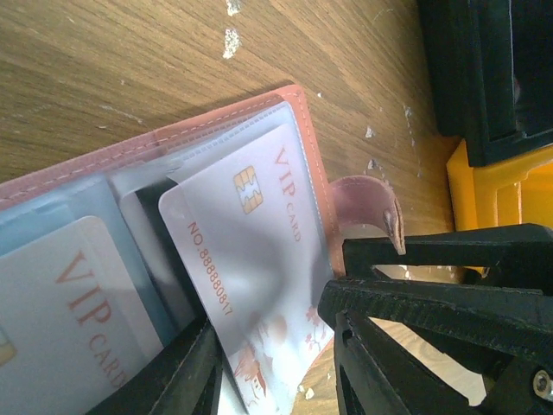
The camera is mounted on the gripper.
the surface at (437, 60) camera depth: 0.19 metres
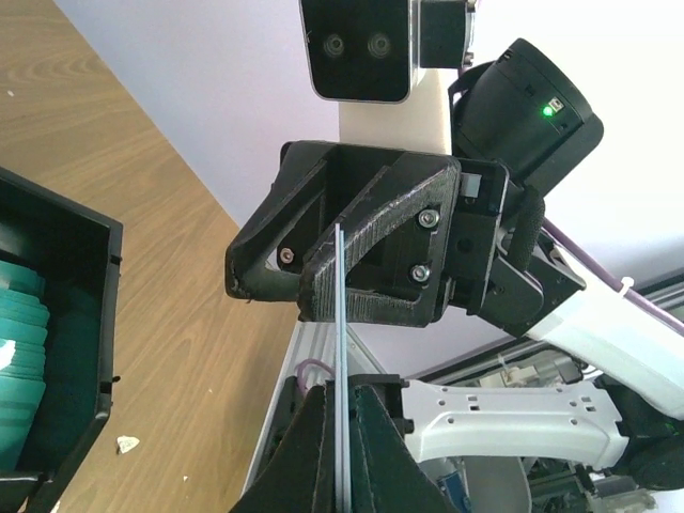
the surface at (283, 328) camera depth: 0.58 metres
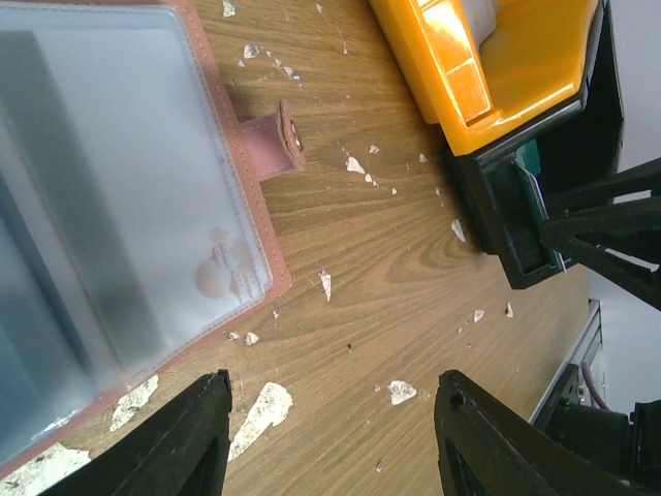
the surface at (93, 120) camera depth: 0.10 metres
